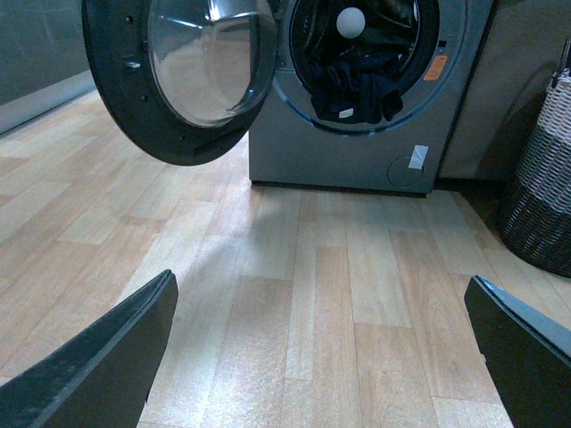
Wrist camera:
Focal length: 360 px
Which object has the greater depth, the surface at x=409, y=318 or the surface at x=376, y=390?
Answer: The surface at x=409, y=318.
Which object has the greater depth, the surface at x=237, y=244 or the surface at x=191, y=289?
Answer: The surface at x=237, y=244.
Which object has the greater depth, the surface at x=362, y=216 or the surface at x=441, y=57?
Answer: The surface at x=362, y=216.
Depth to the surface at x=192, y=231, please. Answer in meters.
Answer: 1.006 meters.
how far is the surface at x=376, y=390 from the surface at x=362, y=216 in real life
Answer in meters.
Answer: 0.578 meters.
